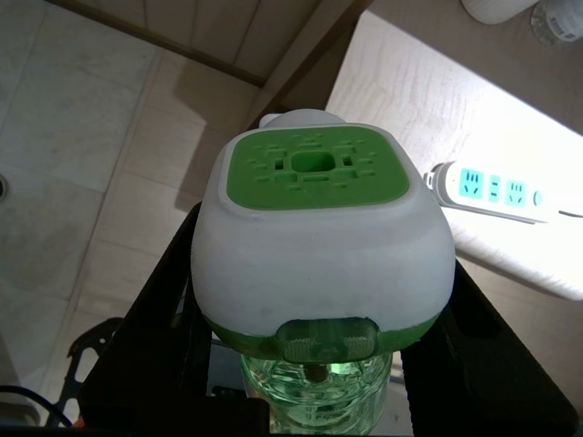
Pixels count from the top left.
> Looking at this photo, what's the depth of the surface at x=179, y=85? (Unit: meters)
1.087
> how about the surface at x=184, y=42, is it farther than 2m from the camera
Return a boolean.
false
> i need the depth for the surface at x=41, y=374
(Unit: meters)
1.056
